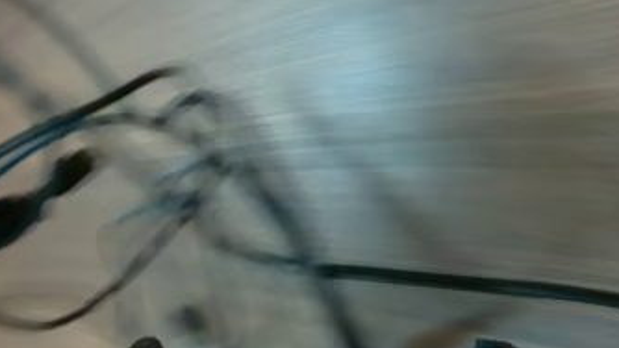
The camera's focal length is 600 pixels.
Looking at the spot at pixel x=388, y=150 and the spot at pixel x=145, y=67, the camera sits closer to the spot at pixel x=388, y=150.
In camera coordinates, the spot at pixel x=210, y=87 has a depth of 35 cm.
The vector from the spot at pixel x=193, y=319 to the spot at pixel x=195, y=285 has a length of 2 cm.
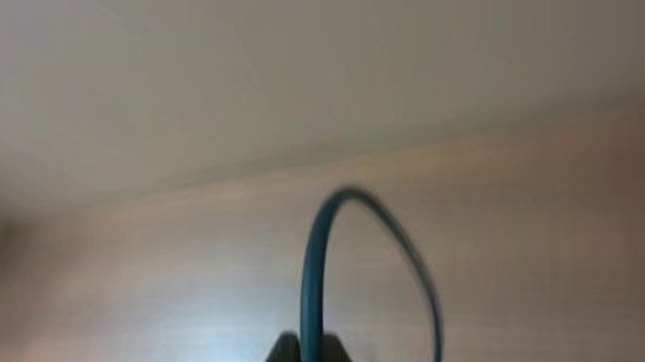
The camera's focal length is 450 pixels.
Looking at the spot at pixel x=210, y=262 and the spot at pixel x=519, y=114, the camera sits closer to the spot at pixel x=519, y=114.
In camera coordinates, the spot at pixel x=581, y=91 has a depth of 49 cm.
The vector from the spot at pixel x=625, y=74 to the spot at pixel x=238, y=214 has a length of 52 cm.
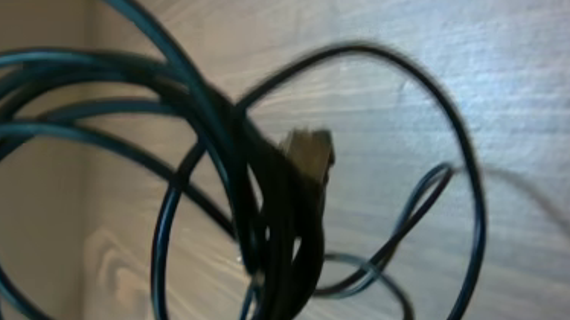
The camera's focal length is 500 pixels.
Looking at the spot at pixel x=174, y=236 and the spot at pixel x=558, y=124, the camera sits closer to the spot at pixel x=558, y=124.
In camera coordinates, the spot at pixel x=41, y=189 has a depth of 85 cm.
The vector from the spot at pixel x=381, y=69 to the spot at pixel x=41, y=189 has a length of 73 cm.
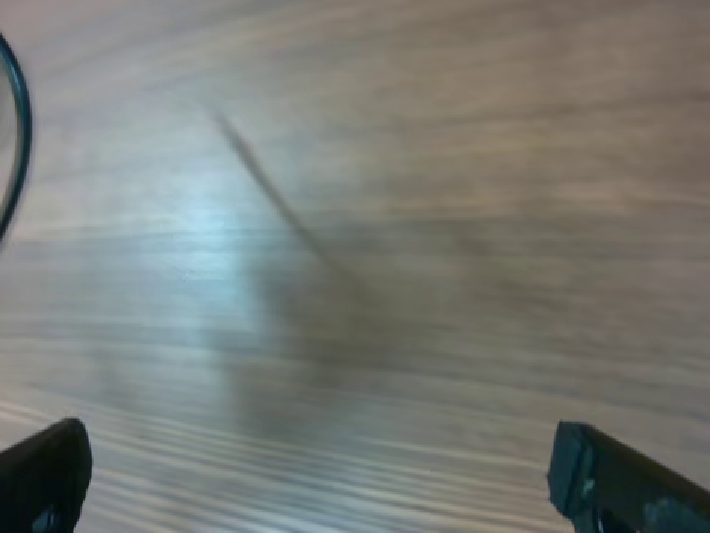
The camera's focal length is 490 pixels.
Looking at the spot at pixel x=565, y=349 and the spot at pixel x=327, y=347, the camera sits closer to the spot at pixel x=565, y=349.
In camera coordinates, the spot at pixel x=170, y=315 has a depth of 33 cm.
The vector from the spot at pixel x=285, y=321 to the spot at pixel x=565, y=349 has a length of 15 cm.
